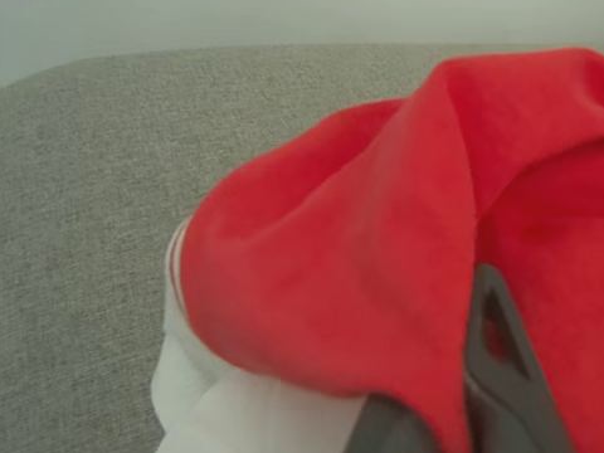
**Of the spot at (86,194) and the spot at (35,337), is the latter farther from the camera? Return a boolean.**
False

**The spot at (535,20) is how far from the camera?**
45.4 centimeters

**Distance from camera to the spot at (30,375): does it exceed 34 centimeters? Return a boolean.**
False

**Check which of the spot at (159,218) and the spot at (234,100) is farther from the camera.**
The spot at (234,100)

